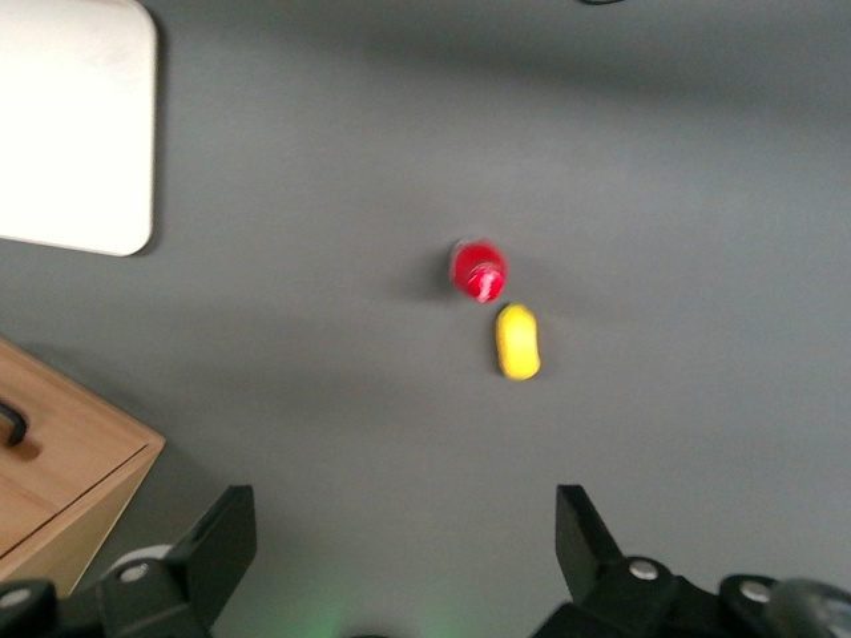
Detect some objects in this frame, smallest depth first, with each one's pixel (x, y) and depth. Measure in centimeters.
red bottle: [478, 267], 42.0 cm
wooden drawer box: [80, 460], 53.0 cm
white tray: [77, 77], 53.5 cm
yellow block: [516, 327], 55.5 cm

